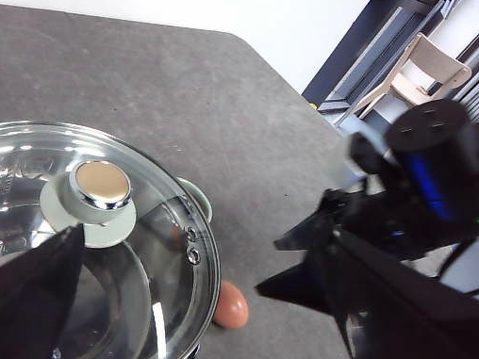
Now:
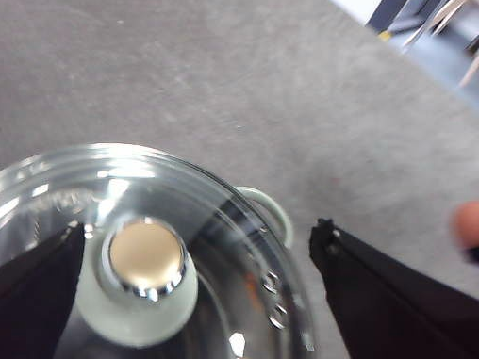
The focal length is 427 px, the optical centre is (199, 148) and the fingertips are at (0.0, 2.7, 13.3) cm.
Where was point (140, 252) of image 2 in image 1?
[98, 181]
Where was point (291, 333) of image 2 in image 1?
[202, 267]
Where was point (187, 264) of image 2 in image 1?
[129, 200]
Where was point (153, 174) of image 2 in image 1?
[105, 154]
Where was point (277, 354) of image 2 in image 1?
[190, 283]
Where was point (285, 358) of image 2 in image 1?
[195, 284]
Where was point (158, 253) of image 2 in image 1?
[111, 185]
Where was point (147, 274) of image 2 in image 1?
[101, 195]
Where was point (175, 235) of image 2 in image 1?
[125, 175]
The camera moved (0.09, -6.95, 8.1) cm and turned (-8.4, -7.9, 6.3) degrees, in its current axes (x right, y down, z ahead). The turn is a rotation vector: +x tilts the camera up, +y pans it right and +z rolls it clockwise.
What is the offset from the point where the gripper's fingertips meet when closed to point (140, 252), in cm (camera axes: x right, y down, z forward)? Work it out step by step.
Match in image 1: (98, 181)
Lens distortion: small
Without the rotation = (98, 181) rotated by (8.4, 7.9, -6.3) degrees = (159, 126)
Shift in y = 126 - 252 = -126 px
Pixels from centre = 126 - 148 = -22 px
Depth = (focal length × move down - pixels from centre × move ahead) / shift = (427 × (-6.95) - (-22) × 8.1) / (-126) = (-2967.65 - (-178.2)) / (-126) = -2789.45 / (-126) = 22.1 cm
Right of the camera = (x - centre x) × depth / focal length = (140 - 199) × 22.1 / 427 = -3.1 cm
Down from the camera = (y - centre y) × depth / focal length = (252 - 148) × 22.1 / 427 = 5.4 cm
From the fingertips = (right, down, depth) - fingertips = (-3.1, 5.4, 22.1) - (0.0, 2.7, 13.3) = (-3.1, 2.7, 8.8) cm
Is that point where the fingertips would close? no
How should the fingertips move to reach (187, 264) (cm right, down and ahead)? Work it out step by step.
Match in image 1: (129, 200)
Lens distortion: small
Without the rotation = (129, 200) rotated by (8.4, 7.9, -6.3) degrees = (191, 141)
Shift in y = 141 - 264 = -123 px
Pixels from centre = 141 - 148 = -7 px
Depth = (focal length × move down - pixels from centre × move ahead) / shift = (427 × (-6.95) - (-7) × 8.1) / (-123) = (-2967.65 - (-56.7)) / (-123) = -2910.95 / (-123) = 23.7 cm
Right of the camera = (x - centre x) × depth / focal length = (187 - 199) × 23.7 / 427 = -0.7 cm
Down from the camera = (y - centre y) × depth / focal length = (264 - 148) × 23.7 / 427 = 6.4 cm
From the fingertips = (right, down, depth) - fingertips = (-0.7, 6.4, 23.7) - (0.0, 2.7, 13.3) = (-0.7, 3.7, 10.4) cm
Is that point where the fingertips would close? no
